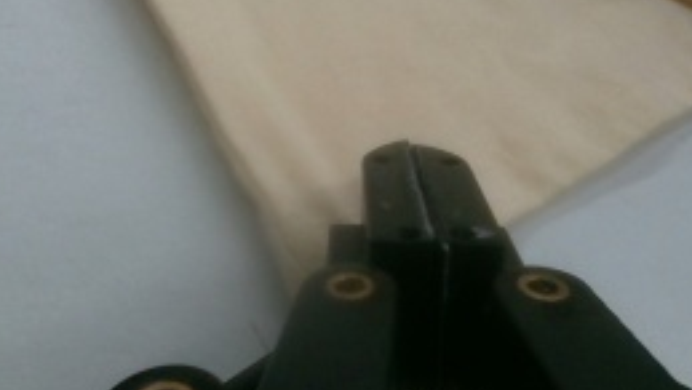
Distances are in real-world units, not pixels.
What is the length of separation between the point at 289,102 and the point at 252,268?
0.109 feet

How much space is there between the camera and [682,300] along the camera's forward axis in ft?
0.398

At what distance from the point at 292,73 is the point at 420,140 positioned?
30 millimetres

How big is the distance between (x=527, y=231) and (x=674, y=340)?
0.036 m

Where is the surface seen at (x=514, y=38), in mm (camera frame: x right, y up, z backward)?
(44, 41, -151)

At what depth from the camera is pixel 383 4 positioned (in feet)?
0.472

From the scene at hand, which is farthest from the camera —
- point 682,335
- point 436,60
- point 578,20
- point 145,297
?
point 578,20

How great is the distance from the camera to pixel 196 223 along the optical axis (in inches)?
4.08

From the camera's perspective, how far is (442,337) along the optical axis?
68 millimetres

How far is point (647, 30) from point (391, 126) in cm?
10.4

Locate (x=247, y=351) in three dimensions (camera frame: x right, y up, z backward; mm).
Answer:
(-16, -25, -95)

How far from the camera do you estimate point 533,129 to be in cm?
12.9

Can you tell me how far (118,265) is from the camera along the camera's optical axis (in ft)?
0.316

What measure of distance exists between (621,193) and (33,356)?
116mm

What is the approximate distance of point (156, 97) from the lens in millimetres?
116

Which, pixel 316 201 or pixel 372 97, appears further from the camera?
pixel 372 97

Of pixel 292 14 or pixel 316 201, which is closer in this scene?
pixel 316 201

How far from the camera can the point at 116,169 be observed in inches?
4.15

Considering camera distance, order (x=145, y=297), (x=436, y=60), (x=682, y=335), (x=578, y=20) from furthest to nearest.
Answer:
(x=578, y=20)
(x=436, y=60)
(x=682, y=335)
(x=145, y=297)

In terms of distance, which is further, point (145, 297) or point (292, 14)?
point (292, 14)

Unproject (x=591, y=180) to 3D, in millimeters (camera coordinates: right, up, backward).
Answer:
(53, 3, -125)

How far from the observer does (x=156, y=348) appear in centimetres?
9.2

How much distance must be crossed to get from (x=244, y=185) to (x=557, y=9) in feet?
0.366
